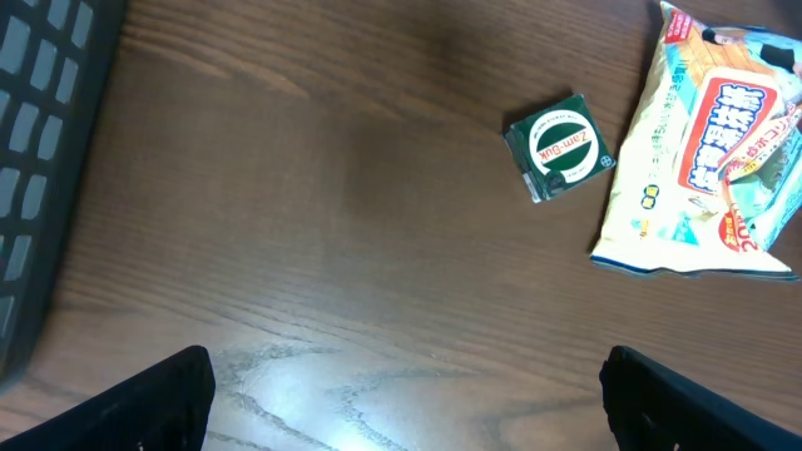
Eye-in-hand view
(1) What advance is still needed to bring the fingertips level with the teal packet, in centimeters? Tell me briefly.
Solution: Close to 23 cm.
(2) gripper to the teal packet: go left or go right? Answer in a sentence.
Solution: Pretty sure it's right.
